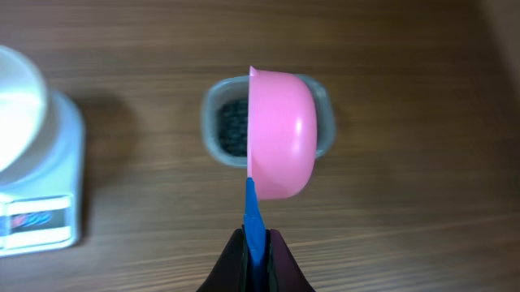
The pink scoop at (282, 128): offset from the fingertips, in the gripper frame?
The gripper should go 0.4 inches right, 1.2 inches up and 1.3 inches forward.
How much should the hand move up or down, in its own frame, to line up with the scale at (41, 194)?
The gripper's vertical error to the scale at (41, 194), expressed in its own frame, is 4.6 inches down.
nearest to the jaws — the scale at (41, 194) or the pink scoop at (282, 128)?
That's the pink scoop.
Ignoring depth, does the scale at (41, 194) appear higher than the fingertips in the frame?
Yes.
